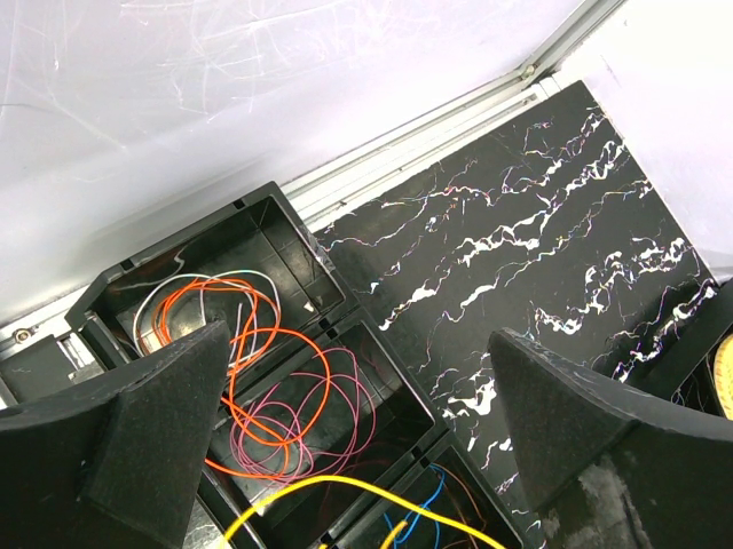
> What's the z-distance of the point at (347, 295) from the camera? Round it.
Roughly 35 centimetres.
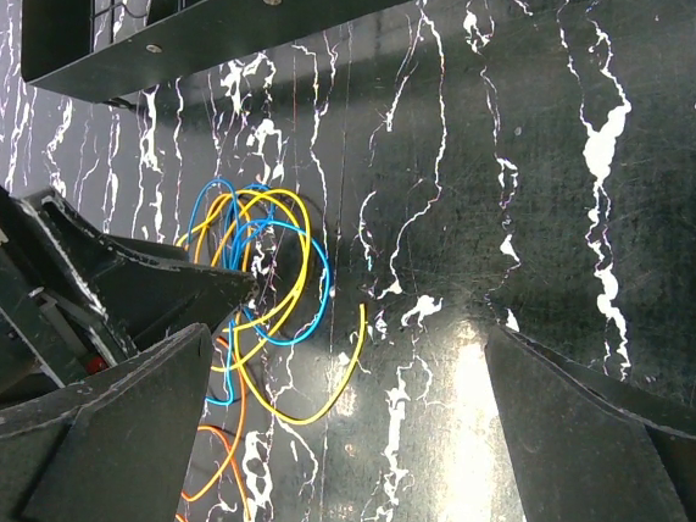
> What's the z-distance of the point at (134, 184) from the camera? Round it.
Roughly 38 centimetres.
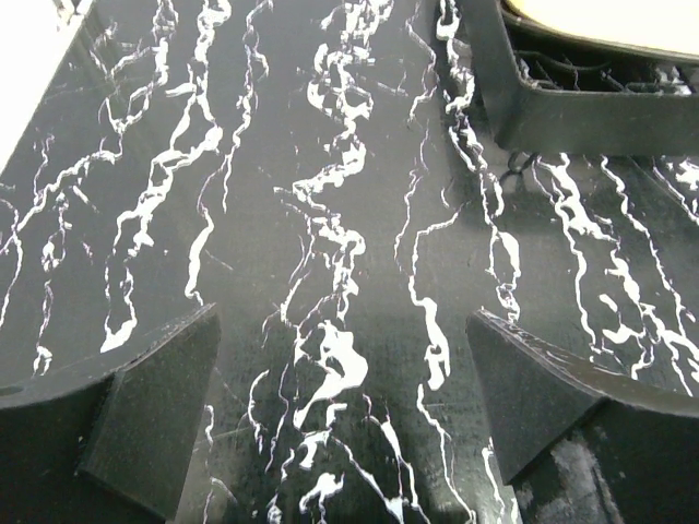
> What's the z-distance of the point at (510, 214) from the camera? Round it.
Roughly 29 centimetres.
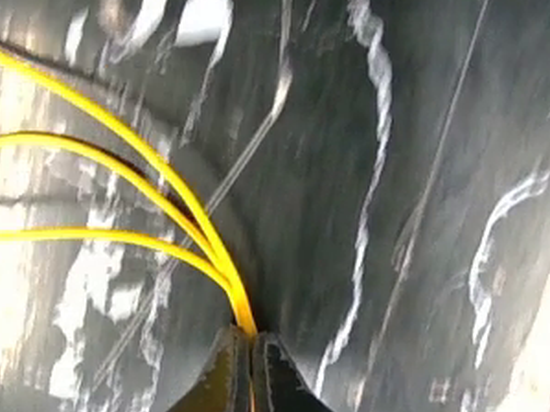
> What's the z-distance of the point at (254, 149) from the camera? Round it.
Roughly 14 centimetres.
